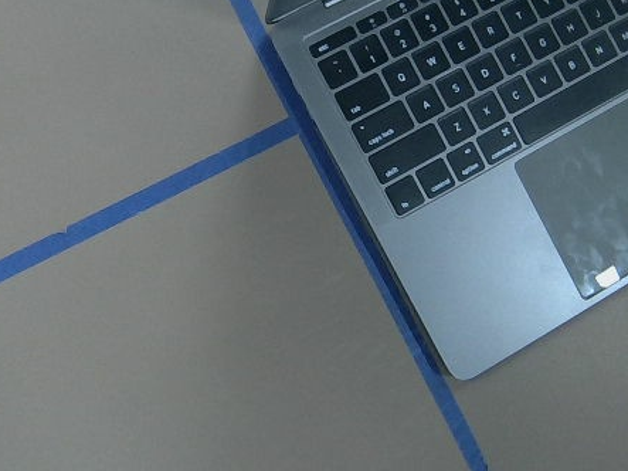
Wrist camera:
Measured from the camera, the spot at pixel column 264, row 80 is 340mm away.
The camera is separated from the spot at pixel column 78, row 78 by 323mm.
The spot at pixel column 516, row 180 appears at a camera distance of 356mm.
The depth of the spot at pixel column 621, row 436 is 370mm.
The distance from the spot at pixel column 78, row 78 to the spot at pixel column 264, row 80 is 93mm.
